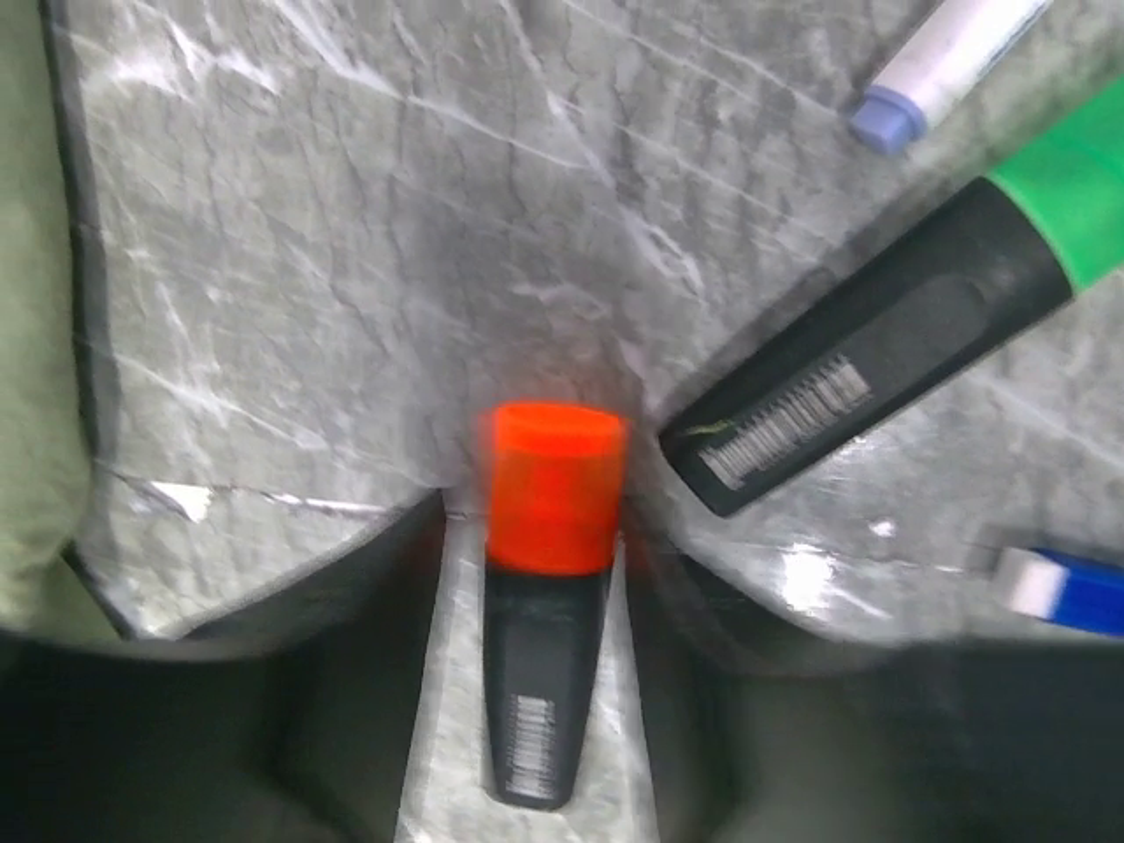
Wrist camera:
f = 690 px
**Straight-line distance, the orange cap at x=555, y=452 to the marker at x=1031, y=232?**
approximately 8.8 cm

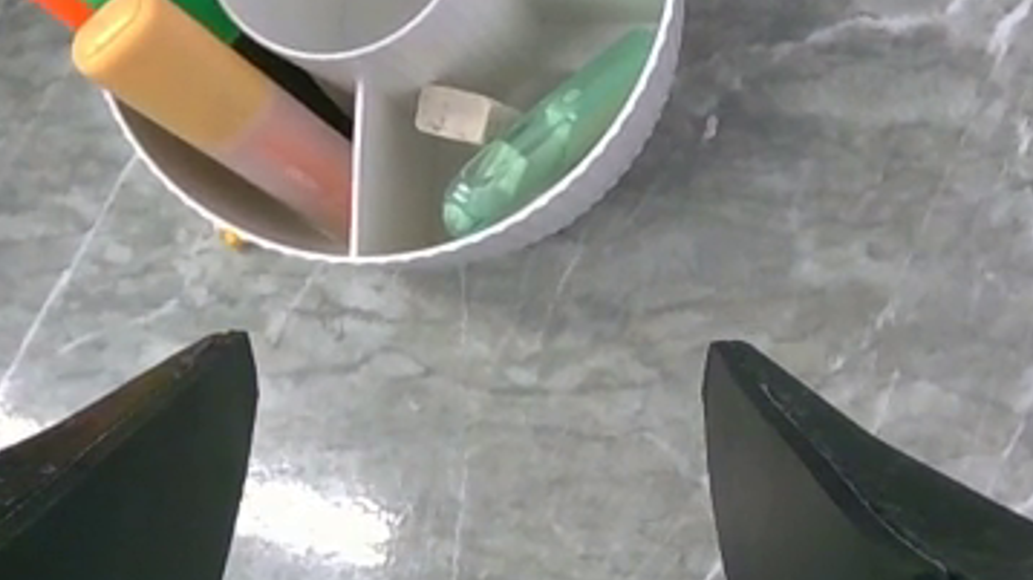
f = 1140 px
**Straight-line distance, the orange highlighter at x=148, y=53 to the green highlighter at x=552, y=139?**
approximately 9.3 cm

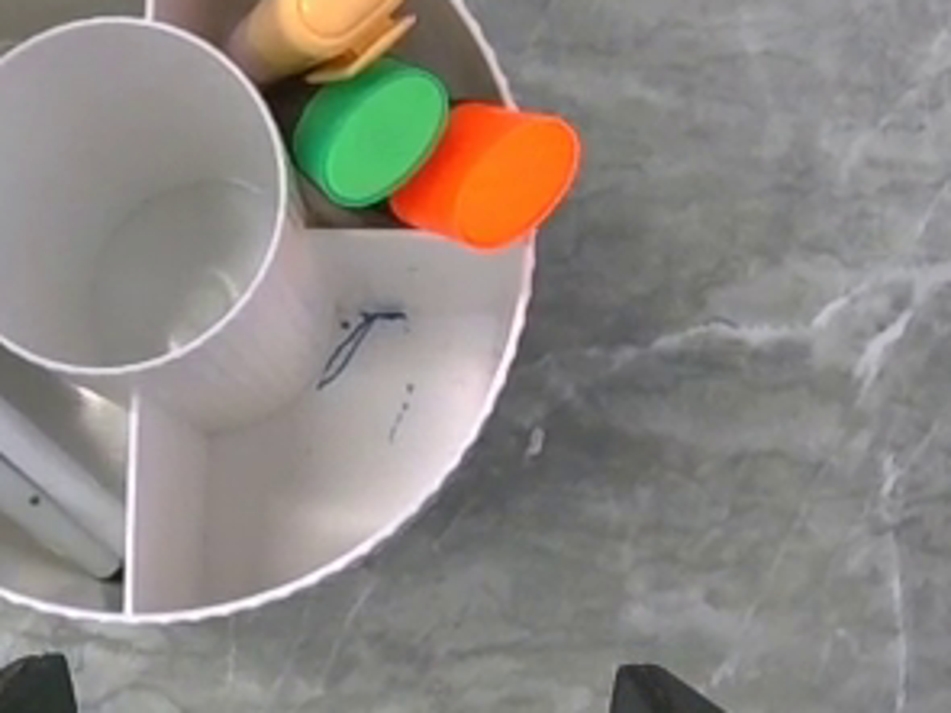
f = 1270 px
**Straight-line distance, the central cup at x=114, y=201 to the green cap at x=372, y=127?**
approximately 10.4 cm

